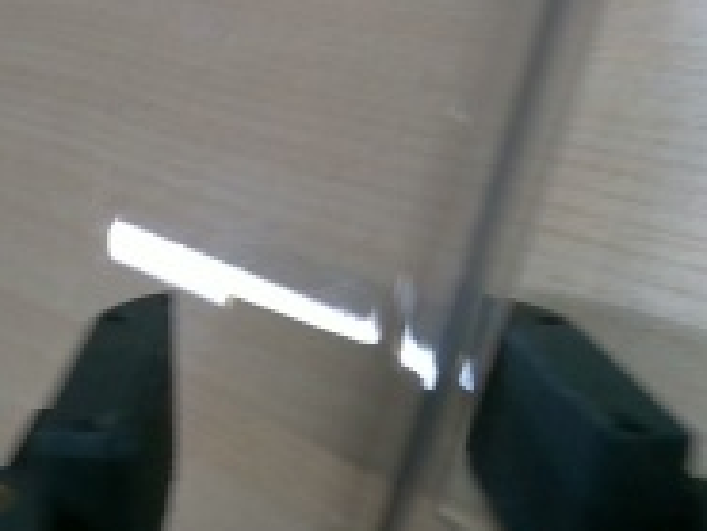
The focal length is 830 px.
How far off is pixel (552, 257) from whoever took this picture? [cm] 11.2 centimetres.
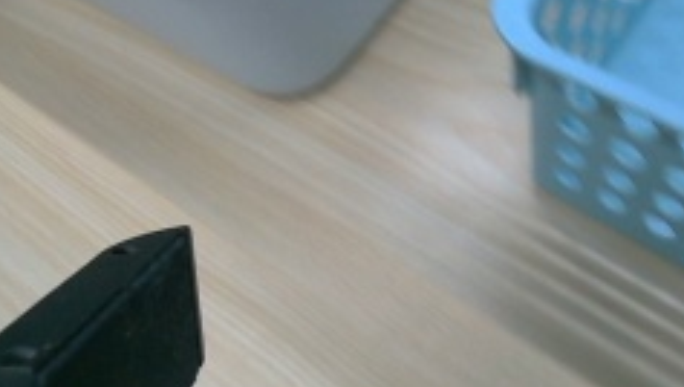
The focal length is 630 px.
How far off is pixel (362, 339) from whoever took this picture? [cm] 20.1 centimetres.
